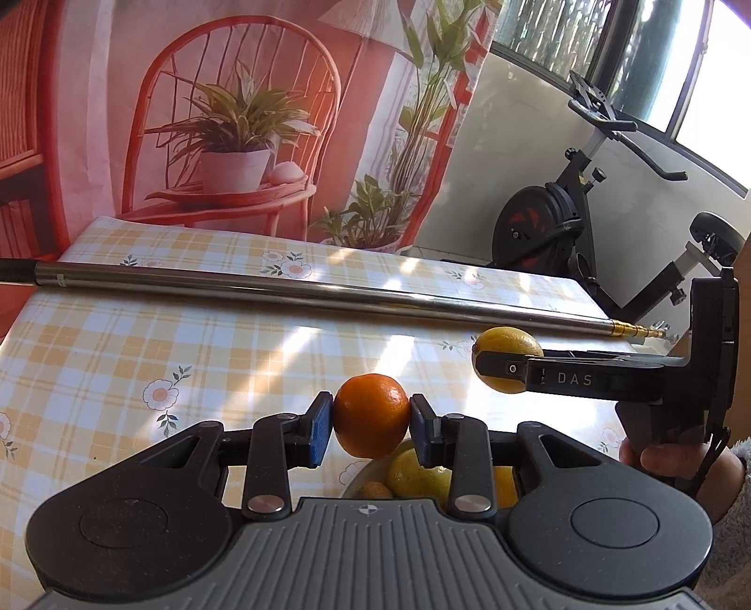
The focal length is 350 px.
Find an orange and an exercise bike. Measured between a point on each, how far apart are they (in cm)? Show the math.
Orange: at (371, 412), depth ≈ 13.4 cm
Exercise bike: at (563, 224), depth ≈ 110.5 cm
Gap across the image ≈ 80.2 cm
Depth gap = 110.5 − 13.4 = 97.1 cm
Straight-line distance = √(gap across the image² + depth gap²) = √(80.2² + 97.1²) = 125.9 cm
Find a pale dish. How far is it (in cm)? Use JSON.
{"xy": [377, 472], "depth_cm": 22.9}
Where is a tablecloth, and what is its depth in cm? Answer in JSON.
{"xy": [117, 366], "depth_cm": 25.0}
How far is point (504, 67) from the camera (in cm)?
111.8
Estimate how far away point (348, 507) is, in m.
0.060
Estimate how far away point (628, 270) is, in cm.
111.8
